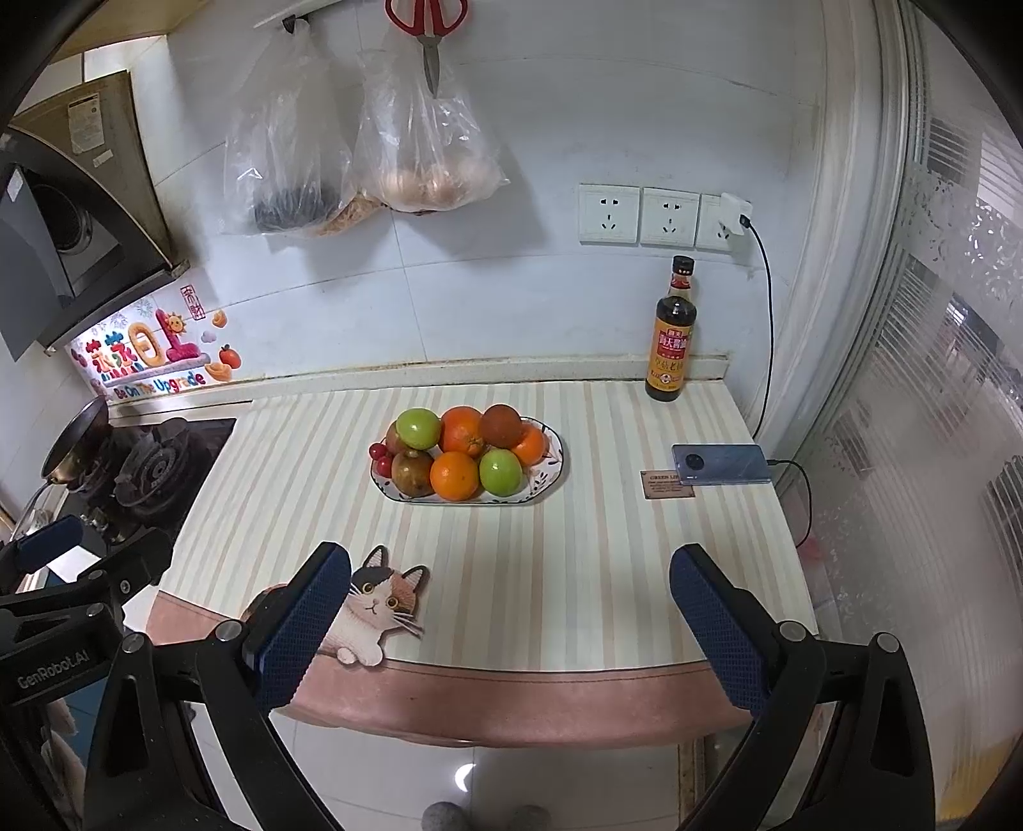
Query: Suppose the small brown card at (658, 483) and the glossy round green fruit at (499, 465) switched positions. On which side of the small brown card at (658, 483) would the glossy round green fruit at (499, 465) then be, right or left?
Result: Right.
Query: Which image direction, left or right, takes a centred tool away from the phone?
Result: Left.
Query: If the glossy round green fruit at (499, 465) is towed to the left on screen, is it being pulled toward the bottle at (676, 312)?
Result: No.
